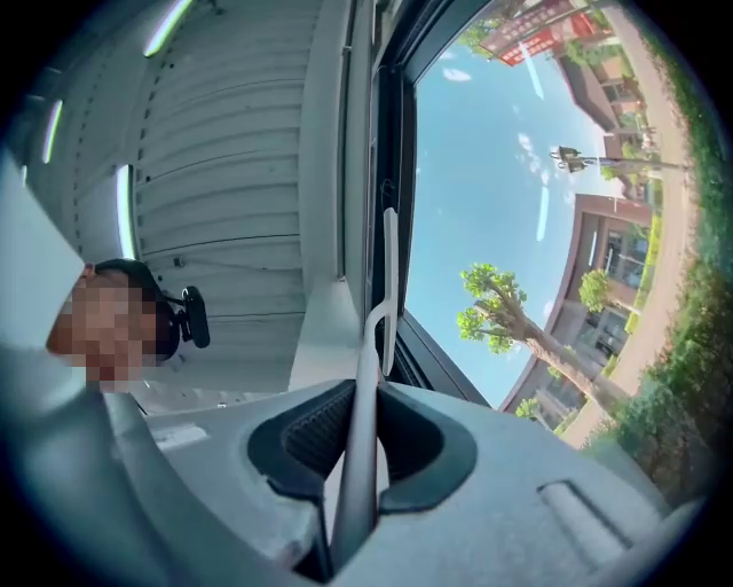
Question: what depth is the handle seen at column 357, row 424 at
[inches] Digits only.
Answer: 3.3

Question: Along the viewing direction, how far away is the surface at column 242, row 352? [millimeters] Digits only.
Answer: 1547

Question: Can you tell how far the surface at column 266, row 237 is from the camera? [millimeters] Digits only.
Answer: 1250

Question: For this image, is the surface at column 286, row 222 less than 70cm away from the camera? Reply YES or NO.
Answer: NO

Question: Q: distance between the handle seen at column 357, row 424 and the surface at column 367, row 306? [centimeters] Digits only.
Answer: 40.5

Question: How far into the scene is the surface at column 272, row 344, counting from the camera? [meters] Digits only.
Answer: 1.584

